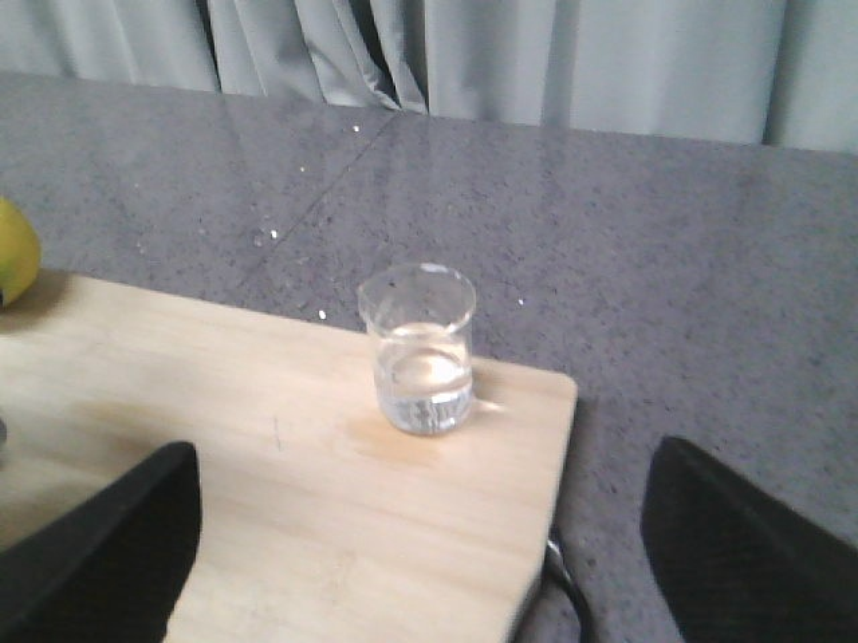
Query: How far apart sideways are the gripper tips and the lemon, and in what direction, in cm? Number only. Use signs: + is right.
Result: -22.1
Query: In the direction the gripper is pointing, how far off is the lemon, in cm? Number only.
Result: 25.2
